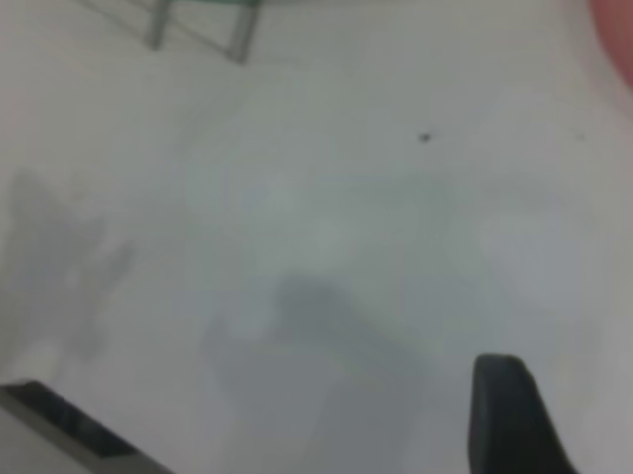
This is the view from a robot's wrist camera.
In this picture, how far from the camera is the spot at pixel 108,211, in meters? Relative to the camera, the spot at pixel 108,211 sits at a depth of 0.52 m.
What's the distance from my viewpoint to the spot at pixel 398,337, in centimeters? Measured from the camera, the spot at pixel 398,337 is 38 cm away.
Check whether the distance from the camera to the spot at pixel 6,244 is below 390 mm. no
